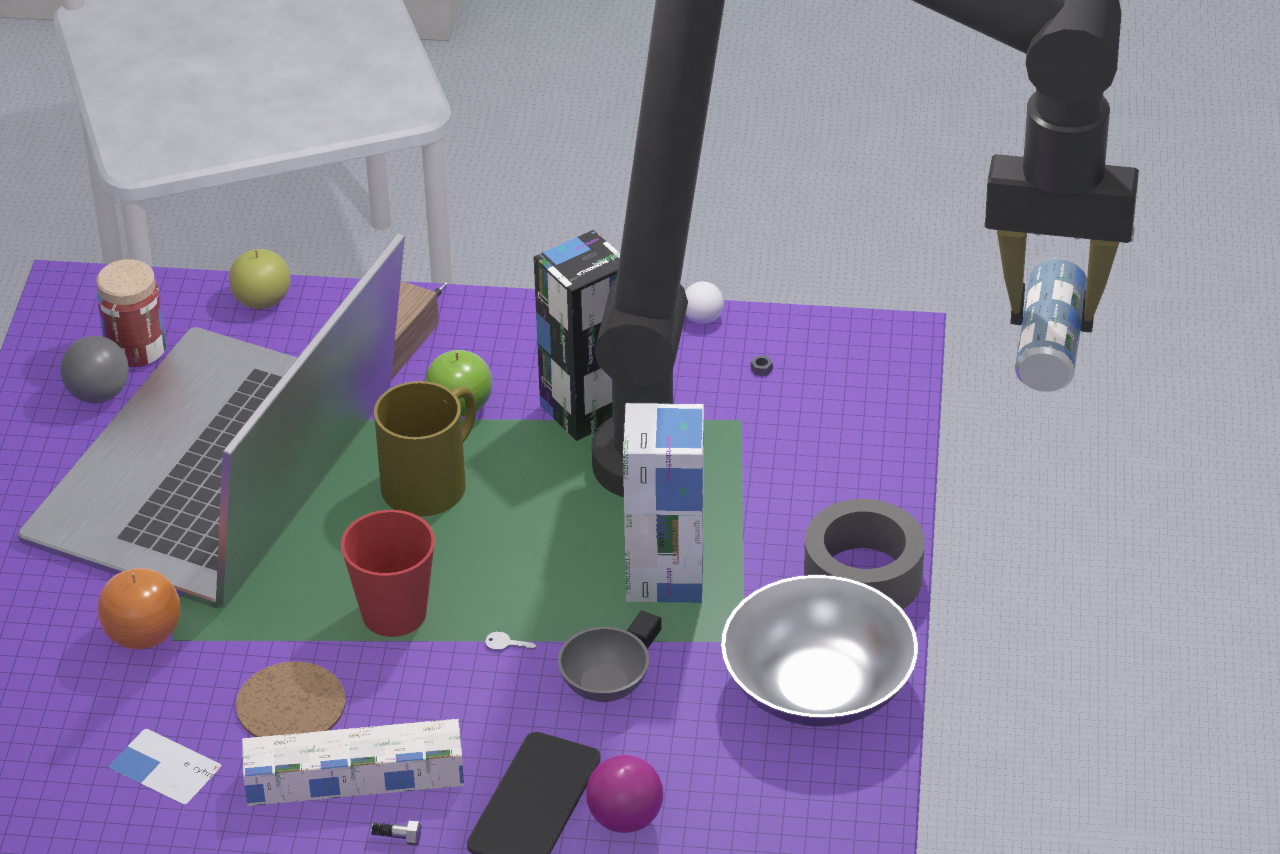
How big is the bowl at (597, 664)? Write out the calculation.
Actual size ≈ 8.1 cm
Edges: (558, 664), (648, 664)
Size in pixels = 648 - 558 = 90 px
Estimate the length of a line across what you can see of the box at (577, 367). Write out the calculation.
Actual size ≈ 20.6 cm
Edges: (577, 237), (577, 440)
Size in pixels = 440 - 237 = 203 px
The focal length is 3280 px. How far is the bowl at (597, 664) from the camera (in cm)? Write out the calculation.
Depth = focal length × actual size / size in pixels = 3280 × 8.1 / 90 = 295.2 cm
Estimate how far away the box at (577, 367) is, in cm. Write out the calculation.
Depth = focal length × actual size / size in pixels = 3280 × 20.6 / 203 = 332.8 cm
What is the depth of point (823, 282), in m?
4.54
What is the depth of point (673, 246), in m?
2.95
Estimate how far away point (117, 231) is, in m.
4.50
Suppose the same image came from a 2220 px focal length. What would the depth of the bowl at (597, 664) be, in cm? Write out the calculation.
Depth = focal length × actual size / size in pixels = 2220 × 8.1 / 90 = 199.8 cm
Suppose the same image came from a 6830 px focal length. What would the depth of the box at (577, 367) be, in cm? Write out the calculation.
Depth = focal length × actual size / size in pixels = 6830 × 20.6 / 203 = 693.1 cm
